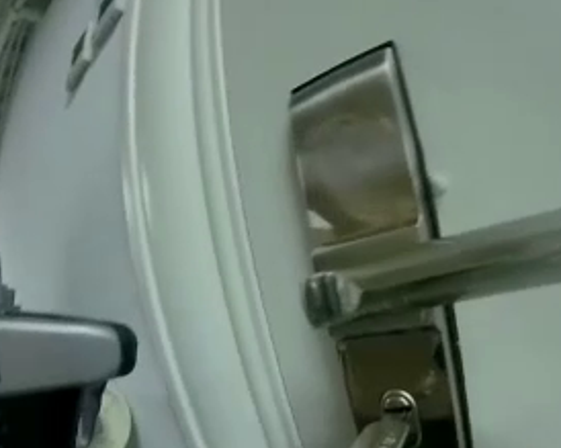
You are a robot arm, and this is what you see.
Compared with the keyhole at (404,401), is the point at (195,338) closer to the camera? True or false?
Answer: false
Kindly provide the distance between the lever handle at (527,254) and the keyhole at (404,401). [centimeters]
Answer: I get 11.2 centimeters.
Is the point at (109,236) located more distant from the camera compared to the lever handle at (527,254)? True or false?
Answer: true
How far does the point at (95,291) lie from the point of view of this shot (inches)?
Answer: 16.9 inches.
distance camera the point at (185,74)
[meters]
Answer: The depth is 0.275 meters.
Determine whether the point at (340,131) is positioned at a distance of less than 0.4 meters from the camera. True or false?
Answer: true
